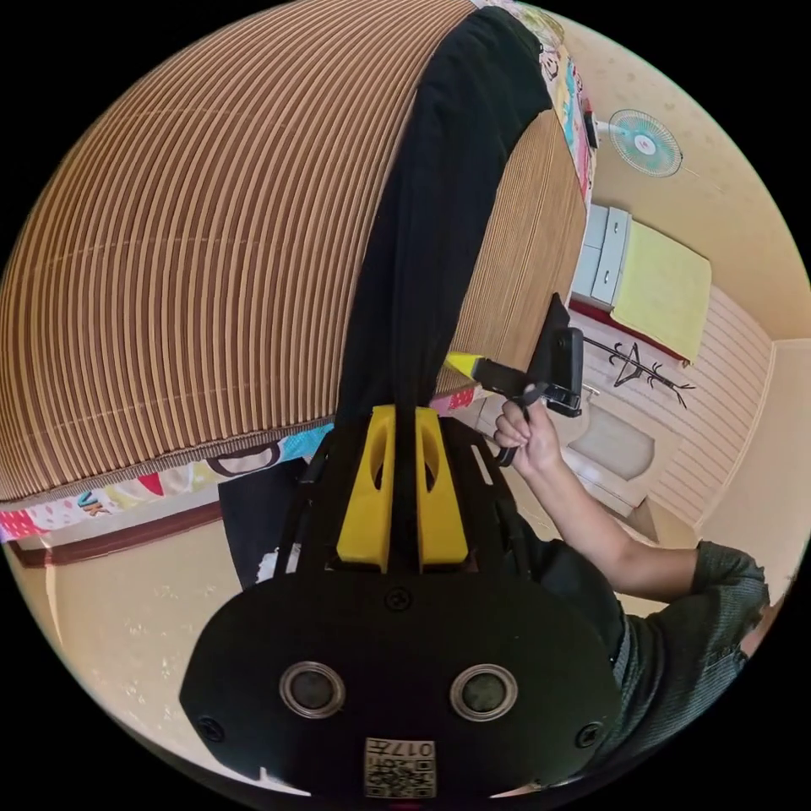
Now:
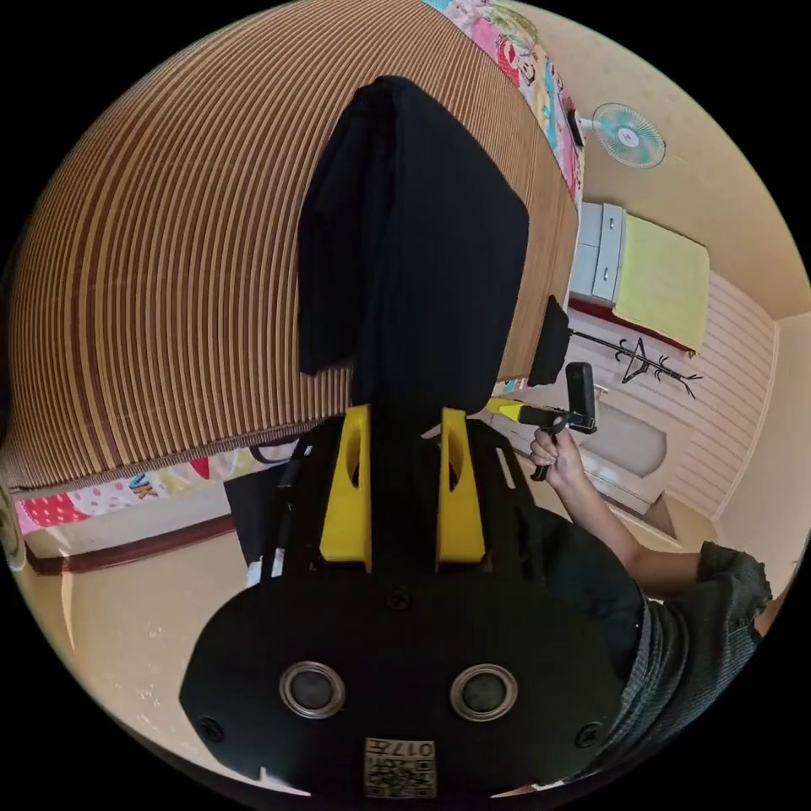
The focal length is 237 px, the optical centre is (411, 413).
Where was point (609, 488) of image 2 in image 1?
[593, 488]
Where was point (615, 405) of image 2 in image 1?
[605, 408]
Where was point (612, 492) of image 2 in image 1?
[595, 493]
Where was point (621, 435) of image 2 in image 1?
[609, 437]
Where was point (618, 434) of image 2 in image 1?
[606, 436]
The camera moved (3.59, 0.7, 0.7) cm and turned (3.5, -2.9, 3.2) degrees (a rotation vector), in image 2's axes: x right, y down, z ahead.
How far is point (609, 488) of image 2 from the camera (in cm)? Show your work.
Match in image 1: (593, 488)
Lens distortion: too large to triangulate
Estimated depth ≈ 196.9 cm
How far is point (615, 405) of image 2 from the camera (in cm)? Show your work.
Match in image 1: (605, 408)
Lens distortion: too large to triangulate
Estimated depth ≈ 187.4 cm
